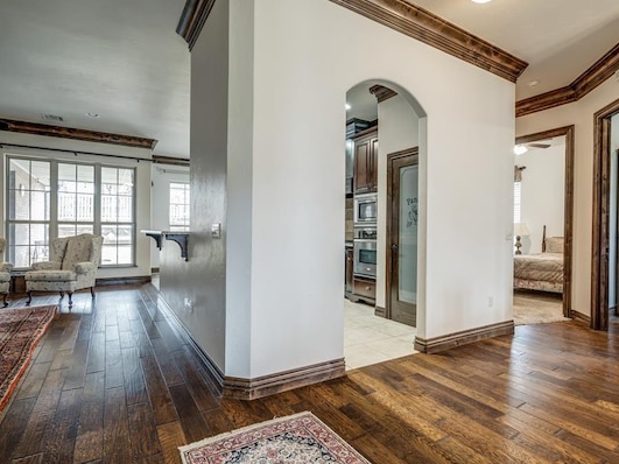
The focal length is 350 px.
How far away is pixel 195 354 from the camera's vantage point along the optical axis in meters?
3.08

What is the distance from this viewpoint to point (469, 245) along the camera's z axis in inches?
138

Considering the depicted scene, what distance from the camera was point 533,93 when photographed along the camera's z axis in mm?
4728

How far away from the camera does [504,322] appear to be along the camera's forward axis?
377cm

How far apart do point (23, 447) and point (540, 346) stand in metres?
4.01

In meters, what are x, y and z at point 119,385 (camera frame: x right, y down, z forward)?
(-1.35, 1.09, 2.55)

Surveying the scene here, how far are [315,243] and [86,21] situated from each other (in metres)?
3.07

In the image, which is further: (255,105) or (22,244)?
(22,244)

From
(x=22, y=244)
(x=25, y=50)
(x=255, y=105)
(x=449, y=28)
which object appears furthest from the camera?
(x=22, y=244)

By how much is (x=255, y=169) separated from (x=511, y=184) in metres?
3.02

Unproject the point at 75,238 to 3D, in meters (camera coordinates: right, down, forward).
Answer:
(-3.90, 0.11, 6.00)

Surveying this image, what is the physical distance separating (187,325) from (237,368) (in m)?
1.37

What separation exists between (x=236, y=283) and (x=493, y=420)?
1.80 m

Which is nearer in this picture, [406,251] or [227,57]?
[227,57]

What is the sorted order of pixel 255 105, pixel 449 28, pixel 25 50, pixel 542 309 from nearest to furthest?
pixel 255 105 < pixel 449 28 < pixel 25 50 < pixel 542 309

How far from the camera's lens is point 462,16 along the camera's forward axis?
3.07 m

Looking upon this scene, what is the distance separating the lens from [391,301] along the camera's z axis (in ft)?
14.4

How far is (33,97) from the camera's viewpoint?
5.26m

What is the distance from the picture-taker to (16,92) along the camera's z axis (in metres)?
5.09

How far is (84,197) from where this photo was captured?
7058 mm

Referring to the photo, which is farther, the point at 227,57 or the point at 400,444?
the point at 227,57

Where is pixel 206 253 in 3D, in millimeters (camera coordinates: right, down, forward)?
(-828, 175, 2873)

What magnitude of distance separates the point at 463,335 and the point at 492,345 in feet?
0.97
